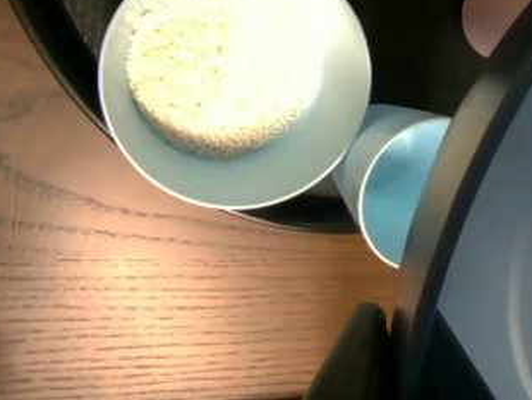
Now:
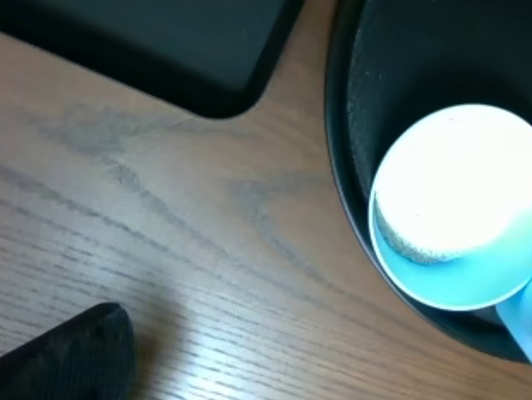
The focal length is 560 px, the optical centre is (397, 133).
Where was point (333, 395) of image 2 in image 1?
[178, 322]
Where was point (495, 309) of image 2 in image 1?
[331, 182]
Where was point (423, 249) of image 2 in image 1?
[223, 141]
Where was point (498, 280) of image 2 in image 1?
[316, 156]
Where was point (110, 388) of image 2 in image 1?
on the gripper
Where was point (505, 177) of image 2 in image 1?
[298, 31]
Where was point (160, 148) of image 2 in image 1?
out of view
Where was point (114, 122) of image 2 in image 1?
out of view
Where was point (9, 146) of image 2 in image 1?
out of view
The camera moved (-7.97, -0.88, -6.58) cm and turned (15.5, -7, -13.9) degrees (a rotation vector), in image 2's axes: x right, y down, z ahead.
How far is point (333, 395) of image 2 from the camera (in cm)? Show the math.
Same point in image 1: (178, 322)
Lens distortion: small
Without the rotation = (178, 322) rotated by (-15.5, 7, 13.9) degrees = (171, 438)
Shift in x = 171 - 333 = -162 px
Pixels from centre = 171 - 397 = -226 px
Depth = (focal length * move right - pixels from centre * move ahead) / shift = (560 * (-7.97) - (-226) * (-6.58)) / (-162) = (-4463.2 - 1487.08) / (-162) = -5950.28 / (-162) = 36.7 cm
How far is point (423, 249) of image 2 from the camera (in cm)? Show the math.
Same point in image 1: (223, 141)
Lens distortion: small
Without the rotation = (223, 141) rotated by (-15.5, 7, 13.9) degrees = (276, 258)
Shift in x = 276 - 423 = -147 px
Pixels from centre = 276 - 397 = -121 px
Depth = (focal length * move right - pixels from centre * move ahead) / shift = (560 * (-7.97) - (-121) * (-6.58)) / (-147) = (-4463.2 - 796.18) / (-147) = -5259.38 / (-147) = 35.8 cm
